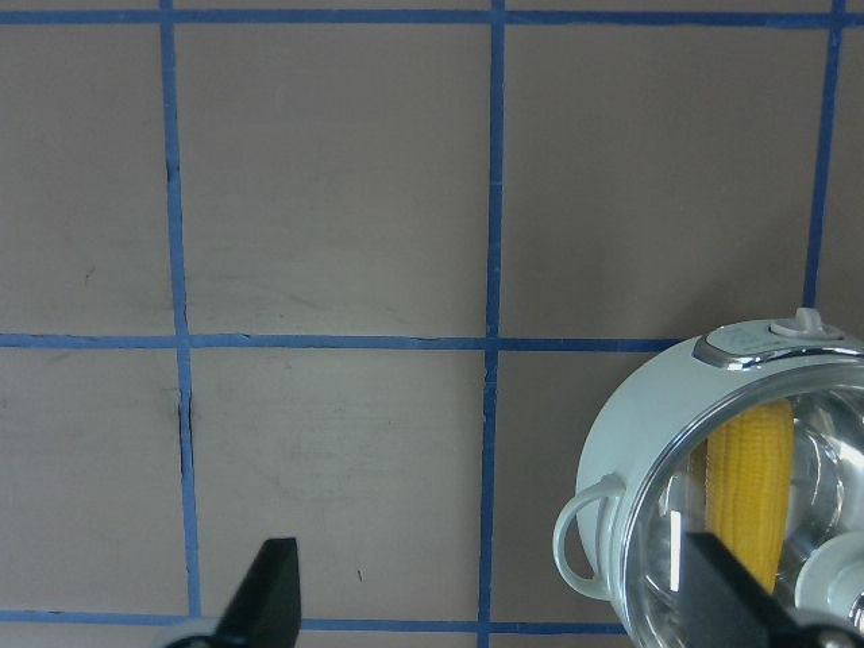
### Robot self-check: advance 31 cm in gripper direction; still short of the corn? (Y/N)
N.

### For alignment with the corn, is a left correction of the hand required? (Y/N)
N.

